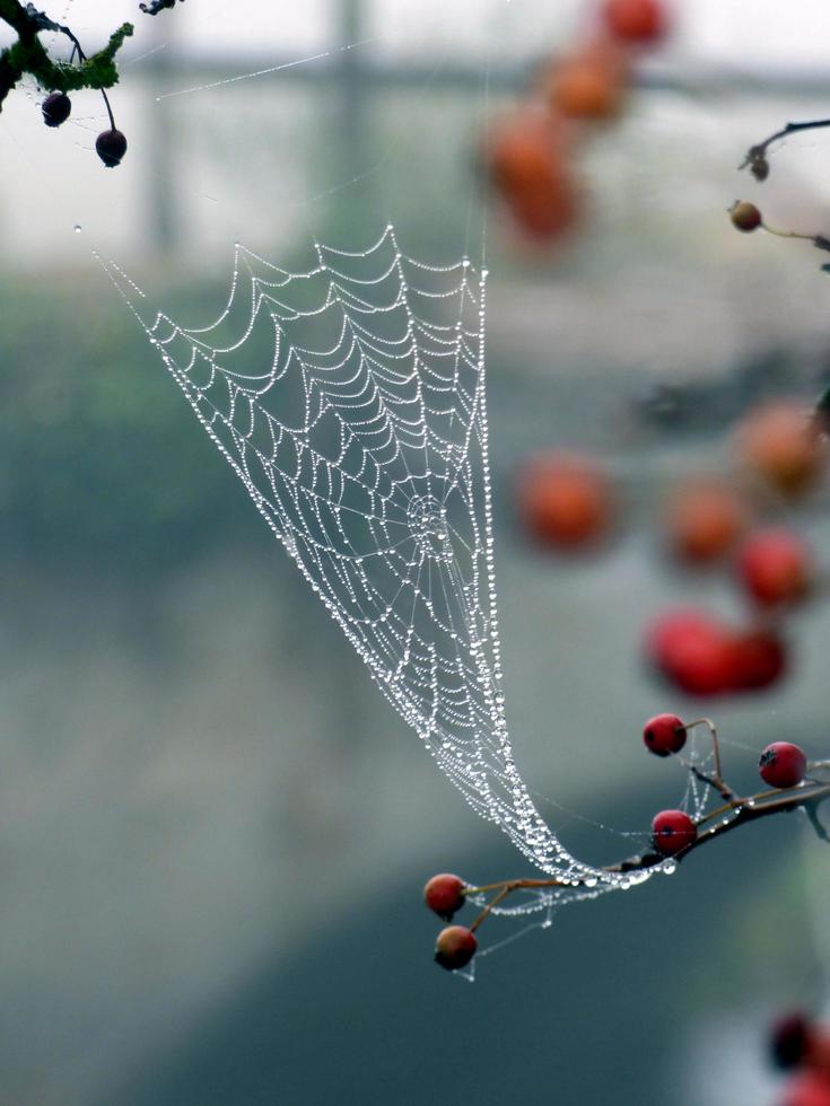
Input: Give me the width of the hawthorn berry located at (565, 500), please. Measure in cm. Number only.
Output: 1.0
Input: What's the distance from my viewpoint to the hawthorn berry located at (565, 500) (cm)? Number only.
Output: 18.1
